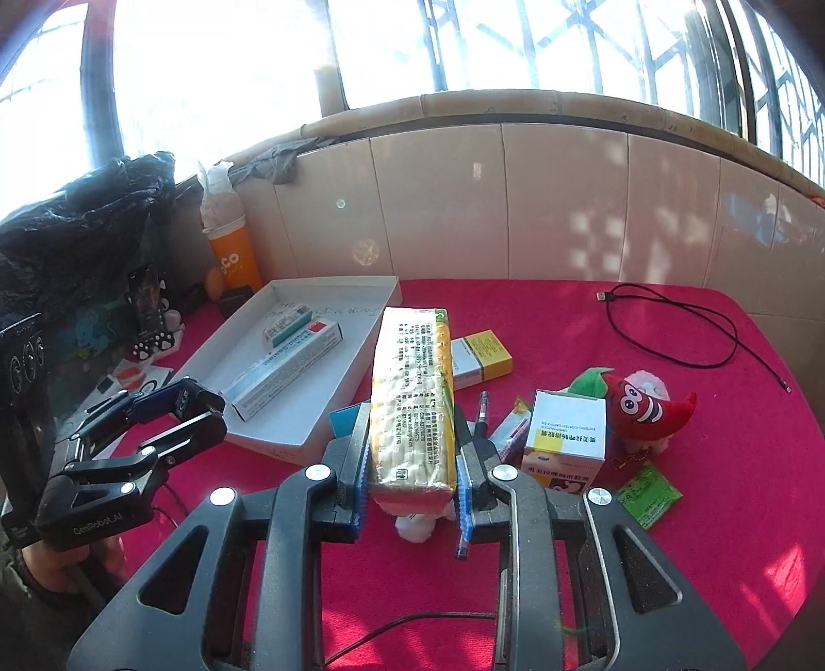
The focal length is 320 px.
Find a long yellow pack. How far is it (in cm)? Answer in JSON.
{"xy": [412, 397], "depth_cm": 10.2}
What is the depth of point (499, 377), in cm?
32.9
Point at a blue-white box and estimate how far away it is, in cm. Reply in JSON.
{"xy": [564, 433], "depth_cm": 16.8}
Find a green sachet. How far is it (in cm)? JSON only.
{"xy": [646, 492], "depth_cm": 17.4}
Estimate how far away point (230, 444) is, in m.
0.30
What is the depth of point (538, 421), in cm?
18.1
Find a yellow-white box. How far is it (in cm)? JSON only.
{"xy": [479, 355], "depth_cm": 32.7}
